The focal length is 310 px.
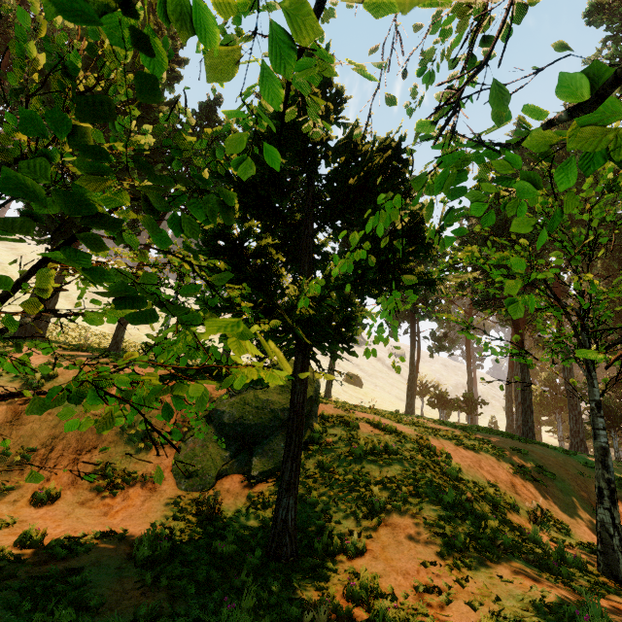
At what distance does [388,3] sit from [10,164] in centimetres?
238

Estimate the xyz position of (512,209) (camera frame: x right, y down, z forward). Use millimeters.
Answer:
(1135, -572, 1751)

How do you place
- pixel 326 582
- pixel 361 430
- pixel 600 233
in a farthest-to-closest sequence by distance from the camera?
pixel 361 430, pixel 600 233, pixel 326 582

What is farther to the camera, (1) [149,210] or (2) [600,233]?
(2) [600,233]

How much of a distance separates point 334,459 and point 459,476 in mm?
4678

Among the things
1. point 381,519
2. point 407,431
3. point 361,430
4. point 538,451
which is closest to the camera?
point 381,519

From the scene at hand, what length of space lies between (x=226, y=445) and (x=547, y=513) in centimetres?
1214

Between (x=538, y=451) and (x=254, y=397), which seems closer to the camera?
(x=254, y=397)

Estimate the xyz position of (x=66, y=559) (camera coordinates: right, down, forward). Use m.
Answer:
(-4.45, 4.52, 5.66)

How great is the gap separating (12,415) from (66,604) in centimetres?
714

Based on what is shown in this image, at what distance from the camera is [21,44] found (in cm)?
167

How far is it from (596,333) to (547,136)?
1026 centimetres

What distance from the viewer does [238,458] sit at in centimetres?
1042

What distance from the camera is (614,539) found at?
7.96 m

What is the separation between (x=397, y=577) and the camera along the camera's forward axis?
6.17 m

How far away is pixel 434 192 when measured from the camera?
2.38 metres

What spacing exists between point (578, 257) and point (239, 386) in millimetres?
12749

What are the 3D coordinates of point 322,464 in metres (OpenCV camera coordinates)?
(0.38, 5.14, 10.45)

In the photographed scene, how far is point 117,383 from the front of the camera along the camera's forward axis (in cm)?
174

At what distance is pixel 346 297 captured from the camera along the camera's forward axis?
834 cm

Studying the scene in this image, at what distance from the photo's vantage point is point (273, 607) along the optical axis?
4.83 metres

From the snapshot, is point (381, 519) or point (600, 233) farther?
point (600, 233)

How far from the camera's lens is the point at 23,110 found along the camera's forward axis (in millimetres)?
1016
